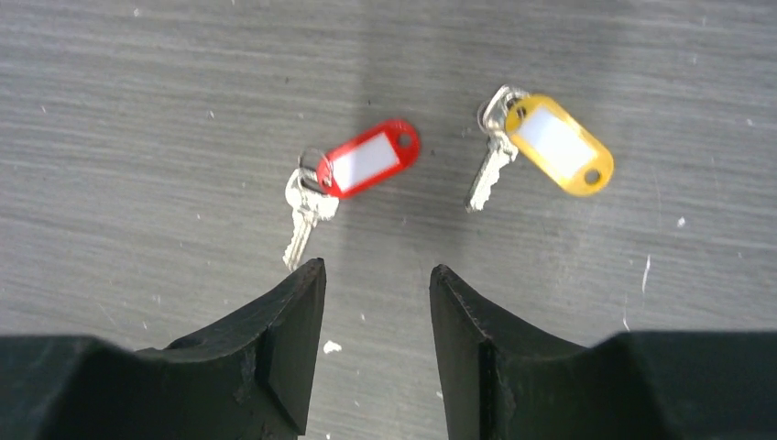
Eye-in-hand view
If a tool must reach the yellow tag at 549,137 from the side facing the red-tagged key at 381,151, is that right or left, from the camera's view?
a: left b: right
a
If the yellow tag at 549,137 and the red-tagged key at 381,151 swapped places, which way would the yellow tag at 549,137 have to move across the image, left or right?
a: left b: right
a
